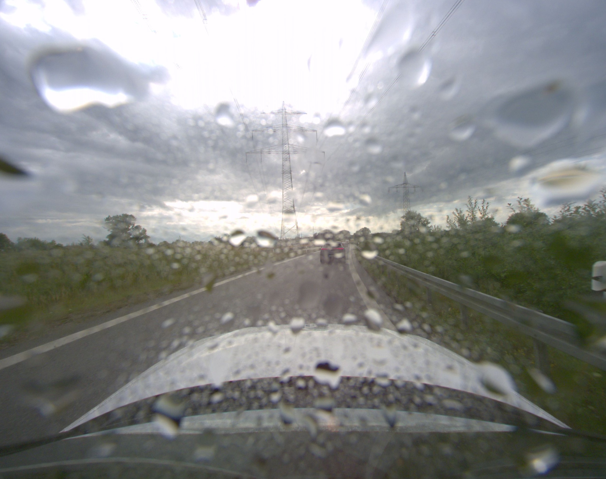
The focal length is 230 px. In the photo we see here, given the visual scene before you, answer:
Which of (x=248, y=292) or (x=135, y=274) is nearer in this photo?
(x=248, y=292)

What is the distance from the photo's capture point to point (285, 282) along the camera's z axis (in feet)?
27.4

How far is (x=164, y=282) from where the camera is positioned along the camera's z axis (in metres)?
10.2

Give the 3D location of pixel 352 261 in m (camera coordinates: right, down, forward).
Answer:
(3.25, 1.69, 16.42)

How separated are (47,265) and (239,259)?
11214 mm

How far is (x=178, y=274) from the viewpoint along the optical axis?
12.3m

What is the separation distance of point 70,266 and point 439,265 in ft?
50.8

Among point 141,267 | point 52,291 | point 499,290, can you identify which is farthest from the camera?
point 141,267

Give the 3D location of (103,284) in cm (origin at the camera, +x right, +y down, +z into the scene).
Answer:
(-716, 159, 799)

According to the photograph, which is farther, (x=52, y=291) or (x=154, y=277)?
(x=154, y=277)

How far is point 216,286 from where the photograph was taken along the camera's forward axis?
7929mm

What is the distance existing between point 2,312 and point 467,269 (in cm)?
1330

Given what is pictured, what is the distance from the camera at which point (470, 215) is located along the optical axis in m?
11.0

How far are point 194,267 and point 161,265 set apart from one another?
1.73 metres

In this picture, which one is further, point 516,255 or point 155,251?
point 155,251

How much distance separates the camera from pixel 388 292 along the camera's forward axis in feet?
22.0

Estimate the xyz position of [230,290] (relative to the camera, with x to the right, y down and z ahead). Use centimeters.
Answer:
(-237, 161, 702)

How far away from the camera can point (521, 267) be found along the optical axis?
494 cm

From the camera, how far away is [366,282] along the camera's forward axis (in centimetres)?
819

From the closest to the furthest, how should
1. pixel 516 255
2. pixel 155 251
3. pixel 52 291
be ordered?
pixel 516 255
pixel 52 291
pixel 155 251

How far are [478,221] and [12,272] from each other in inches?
746

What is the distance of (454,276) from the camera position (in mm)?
7054

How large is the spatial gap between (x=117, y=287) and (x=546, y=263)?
13.6 metres
